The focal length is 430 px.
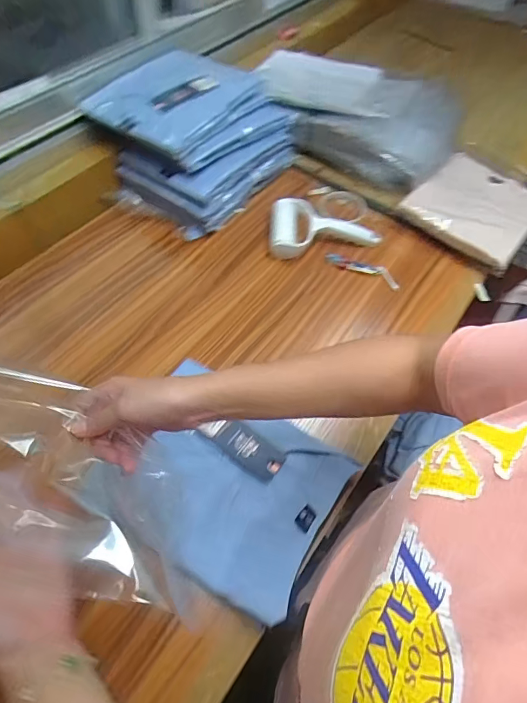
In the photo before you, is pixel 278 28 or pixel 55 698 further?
pixel 278 28

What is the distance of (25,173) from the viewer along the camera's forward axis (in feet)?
2.190

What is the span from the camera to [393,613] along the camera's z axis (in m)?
0.215

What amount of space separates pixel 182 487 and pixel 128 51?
74.9 cm

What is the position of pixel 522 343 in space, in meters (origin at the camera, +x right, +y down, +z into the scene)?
(0.181, -0.006, 0.299)

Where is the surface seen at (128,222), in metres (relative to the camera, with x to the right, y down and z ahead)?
(-0.233, -0.224, 0.739)

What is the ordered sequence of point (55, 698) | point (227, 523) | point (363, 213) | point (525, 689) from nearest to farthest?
point (525, 689), point (55, 698), point (227, 523), point (363, 213)

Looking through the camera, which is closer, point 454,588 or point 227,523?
point 454,588

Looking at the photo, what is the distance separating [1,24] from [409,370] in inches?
34.48

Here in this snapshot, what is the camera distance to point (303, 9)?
1.023 metres

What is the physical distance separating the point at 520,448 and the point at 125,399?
28.6cm

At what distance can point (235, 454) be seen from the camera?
1.686 feet

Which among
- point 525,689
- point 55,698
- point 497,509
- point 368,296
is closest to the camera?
point 525,689

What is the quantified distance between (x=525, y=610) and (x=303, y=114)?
85.1 cm

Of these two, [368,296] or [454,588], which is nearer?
[454,588]

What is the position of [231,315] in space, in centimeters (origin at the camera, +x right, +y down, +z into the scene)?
(-5.1, -5.7, 67.3)

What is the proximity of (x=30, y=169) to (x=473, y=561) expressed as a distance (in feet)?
2.506

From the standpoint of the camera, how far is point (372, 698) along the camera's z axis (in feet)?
0.621

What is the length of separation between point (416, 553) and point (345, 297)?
524mm

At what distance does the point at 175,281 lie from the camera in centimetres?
69.7

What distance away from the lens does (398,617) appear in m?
0.211

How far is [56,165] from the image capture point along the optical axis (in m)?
0.691

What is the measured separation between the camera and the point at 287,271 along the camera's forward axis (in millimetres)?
716
